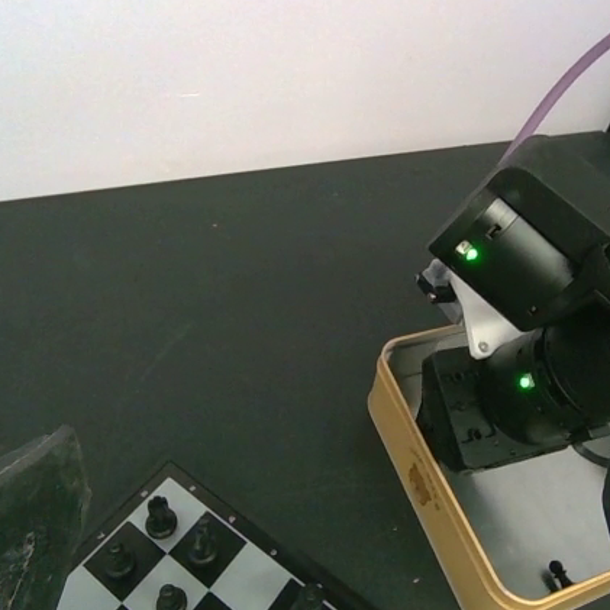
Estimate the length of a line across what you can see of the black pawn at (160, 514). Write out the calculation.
True span: about 2.4 cm
Endpoints: (160, 496), (160, 538)
Span in pixels = 538 - 496 = 42 px
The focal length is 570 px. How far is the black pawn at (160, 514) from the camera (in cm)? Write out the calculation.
Depth = focal length * true span / span in pixels = 570 * 2.4 / 42 = 32.6 cm
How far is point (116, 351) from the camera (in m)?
0.430
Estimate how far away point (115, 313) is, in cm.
45.7
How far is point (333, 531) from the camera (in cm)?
35.1
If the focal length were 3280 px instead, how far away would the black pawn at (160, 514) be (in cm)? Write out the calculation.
Depth = focal length * true span / span in pixels = 3280 * 2.4 / 42 = 187.4 cm
